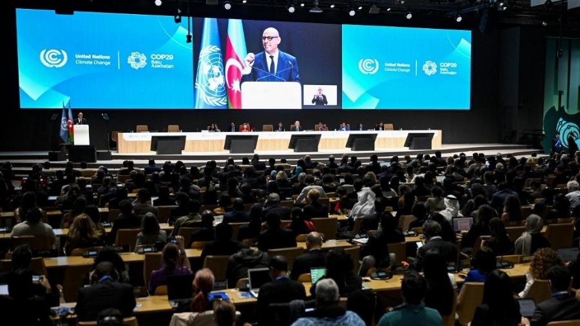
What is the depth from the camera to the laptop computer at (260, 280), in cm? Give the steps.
Edges: (257, 268), (257, 297)
Real size across the line of sight: about 25.7 cm
Size in the image = 297 - 268 = 29 px
Focal length: about 580 px
Distance from the camera = focal length * real size / size in the image = 580 * 25.7 / 29 = 514.0 cm
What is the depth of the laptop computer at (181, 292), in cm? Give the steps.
Edges: (180, 275), (180, 309)
Real size across the line of sight: about 28.5 cm
Size in the image = 309 - 275 = 34 px
Distance from the camera = focal length * real size / size in the image = 580 * 28.5 / 34 = 486.2 cm
